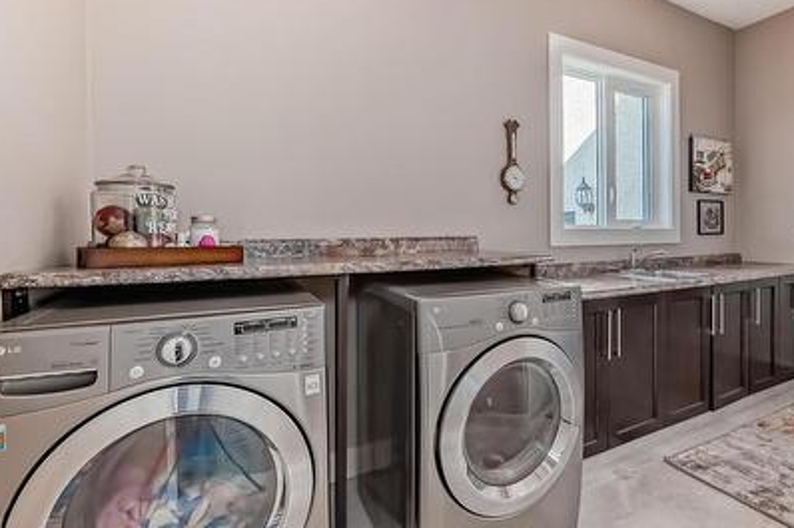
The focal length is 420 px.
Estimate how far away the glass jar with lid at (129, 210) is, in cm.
134.2
